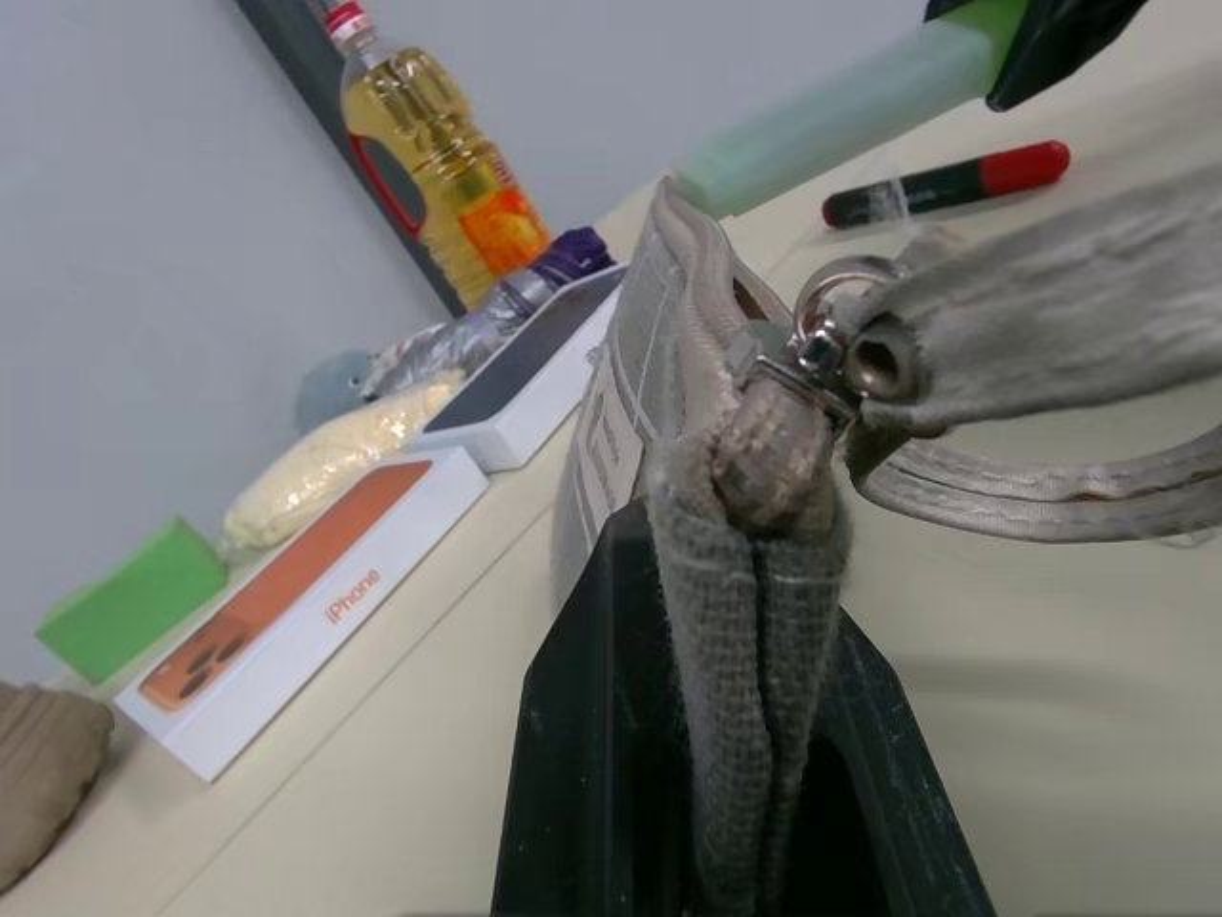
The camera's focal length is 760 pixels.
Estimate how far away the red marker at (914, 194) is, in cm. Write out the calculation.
Physical span ≈ 11.8 cm
Edge pixels: (824, 215), (1070, 158)
Span in the image = √((1070 - 824)² + (215 - 158)²) = 253 px
Distance = focal length × physical span / span in the image = 760 × 11.8 / 253 = 35.4 cm
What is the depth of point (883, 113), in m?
0.18
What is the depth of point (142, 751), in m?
0.34
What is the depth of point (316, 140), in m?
0.83
